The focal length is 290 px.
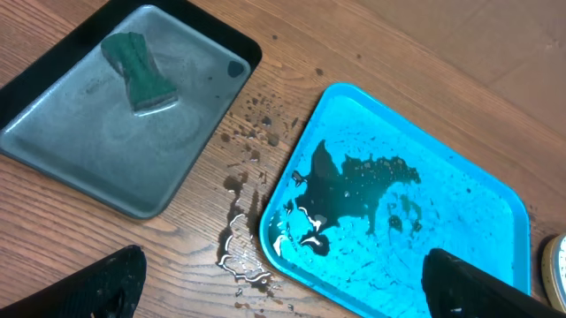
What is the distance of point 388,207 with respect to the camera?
409 mm

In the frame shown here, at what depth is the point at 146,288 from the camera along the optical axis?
28.1cm

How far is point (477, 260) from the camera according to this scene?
429 millimetres

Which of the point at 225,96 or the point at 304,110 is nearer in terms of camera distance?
the point at 225,96

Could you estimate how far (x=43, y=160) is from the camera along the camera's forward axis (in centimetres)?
28.5

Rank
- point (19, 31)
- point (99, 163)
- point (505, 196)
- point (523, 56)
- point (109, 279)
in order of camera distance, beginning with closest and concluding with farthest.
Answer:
point (109, 279) → point (99, 163) → point (19, 31) → point (505, 196) → point (523, 56)

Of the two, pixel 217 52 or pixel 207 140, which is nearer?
pixel 207 140

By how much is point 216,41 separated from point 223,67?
0.04m

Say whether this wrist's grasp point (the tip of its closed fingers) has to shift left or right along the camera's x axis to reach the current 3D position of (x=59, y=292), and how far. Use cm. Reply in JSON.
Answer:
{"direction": "left", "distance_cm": 4.8}

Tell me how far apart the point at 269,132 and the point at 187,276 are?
20.1 centimetres

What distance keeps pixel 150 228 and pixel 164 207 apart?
0.99 inches

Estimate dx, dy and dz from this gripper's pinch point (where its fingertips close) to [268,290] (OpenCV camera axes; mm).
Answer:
(-16, 111, 223)

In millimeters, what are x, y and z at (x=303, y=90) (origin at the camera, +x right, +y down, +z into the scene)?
(31, -106, 441)

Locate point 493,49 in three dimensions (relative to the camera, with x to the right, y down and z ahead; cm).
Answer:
(40.7, -21.6, 55.3)

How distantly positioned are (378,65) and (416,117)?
4.63 inches

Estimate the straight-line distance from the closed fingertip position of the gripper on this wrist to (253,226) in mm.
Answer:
250

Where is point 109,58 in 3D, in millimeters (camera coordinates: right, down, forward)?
(-211, -122, 344)

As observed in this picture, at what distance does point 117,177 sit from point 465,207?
50.0 cm

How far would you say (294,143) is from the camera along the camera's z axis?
40.0cm

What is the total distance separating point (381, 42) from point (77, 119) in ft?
1.68

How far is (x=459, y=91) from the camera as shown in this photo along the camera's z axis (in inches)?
22.81

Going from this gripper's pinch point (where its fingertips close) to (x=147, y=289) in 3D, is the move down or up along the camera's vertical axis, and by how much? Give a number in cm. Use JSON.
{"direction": "down", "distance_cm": 9.4}

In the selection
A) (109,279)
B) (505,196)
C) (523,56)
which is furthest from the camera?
(523,56)

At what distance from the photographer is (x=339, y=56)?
1.631 ft

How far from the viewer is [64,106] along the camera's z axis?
30.8 centimetres

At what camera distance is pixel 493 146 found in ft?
1.81

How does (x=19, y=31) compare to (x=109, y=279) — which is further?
(x=19, y=31)
